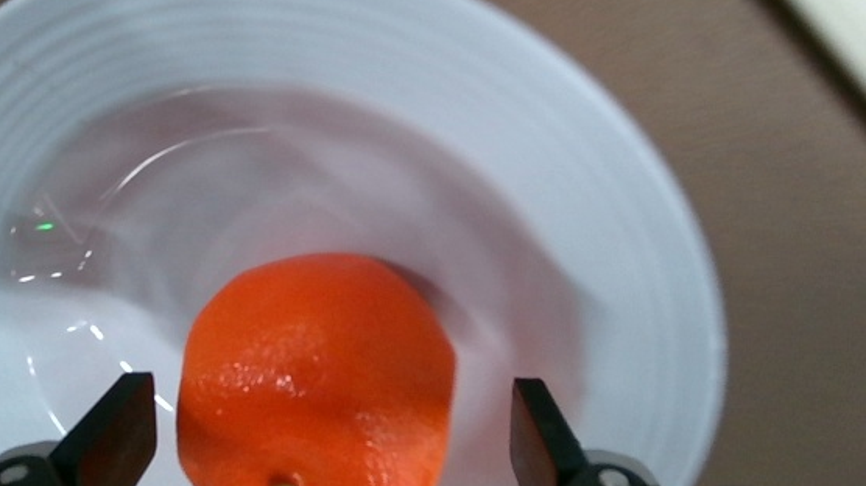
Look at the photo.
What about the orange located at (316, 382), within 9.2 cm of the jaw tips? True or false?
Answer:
true
